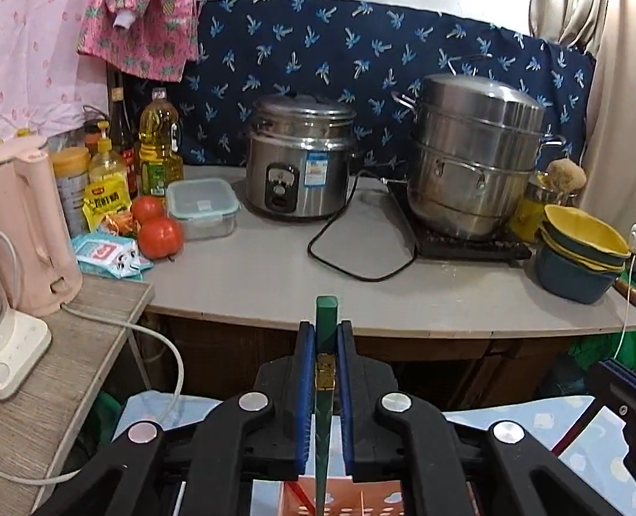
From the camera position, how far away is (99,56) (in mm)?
629

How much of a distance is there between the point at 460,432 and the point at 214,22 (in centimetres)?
104.9

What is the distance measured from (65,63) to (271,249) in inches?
27.28

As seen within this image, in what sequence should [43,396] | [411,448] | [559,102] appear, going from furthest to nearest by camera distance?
[559,102]
[43,396]
[411,448]

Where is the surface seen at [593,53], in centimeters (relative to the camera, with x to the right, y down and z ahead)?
(86.3, -62.5, 74.5)

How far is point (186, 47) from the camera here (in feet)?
2.569

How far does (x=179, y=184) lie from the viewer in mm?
776

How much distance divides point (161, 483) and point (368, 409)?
0.049 m

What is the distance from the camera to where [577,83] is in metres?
0.791

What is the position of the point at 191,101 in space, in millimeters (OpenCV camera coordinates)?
(-376, -457, 952)

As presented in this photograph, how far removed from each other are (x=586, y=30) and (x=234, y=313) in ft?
4.123

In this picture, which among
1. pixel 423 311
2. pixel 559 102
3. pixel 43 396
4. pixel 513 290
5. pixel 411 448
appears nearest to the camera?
pixel 411 448

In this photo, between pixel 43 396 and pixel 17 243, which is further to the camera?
pixel 17 243

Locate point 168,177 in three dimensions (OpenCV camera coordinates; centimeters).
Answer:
(-35.8, -18.9, 79.9)

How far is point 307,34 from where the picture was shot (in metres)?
0.824

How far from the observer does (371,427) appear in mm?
74

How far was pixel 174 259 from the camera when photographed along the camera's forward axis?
646mm

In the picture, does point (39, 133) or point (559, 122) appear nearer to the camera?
point (39, 133)

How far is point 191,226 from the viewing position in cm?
67.7

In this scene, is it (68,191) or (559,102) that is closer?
(68,191)

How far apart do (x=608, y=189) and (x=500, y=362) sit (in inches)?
25.06

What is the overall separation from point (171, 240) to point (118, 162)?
221 millimetres

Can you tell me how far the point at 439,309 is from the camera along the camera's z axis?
1.965ft
